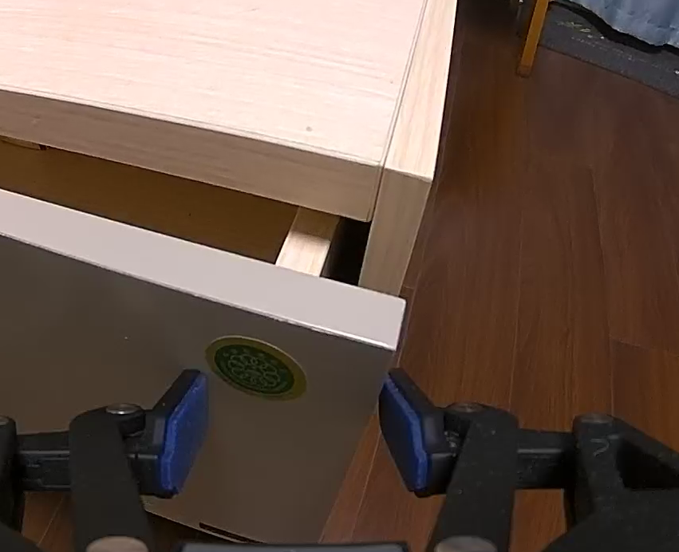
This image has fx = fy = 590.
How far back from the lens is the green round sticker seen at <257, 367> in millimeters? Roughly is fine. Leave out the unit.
130

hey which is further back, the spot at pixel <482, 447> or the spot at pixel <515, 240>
spot at pixel <515, 240>

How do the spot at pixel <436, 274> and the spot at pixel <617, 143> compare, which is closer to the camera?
spot at pixel <436, 274>

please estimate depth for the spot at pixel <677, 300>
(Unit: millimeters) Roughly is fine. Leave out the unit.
805

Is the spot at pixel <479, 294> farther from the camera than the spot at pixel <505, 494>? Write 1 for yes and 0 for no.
1

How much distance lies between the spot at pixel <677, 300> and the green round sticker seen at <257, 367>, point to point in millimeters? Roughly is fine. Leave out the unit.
863

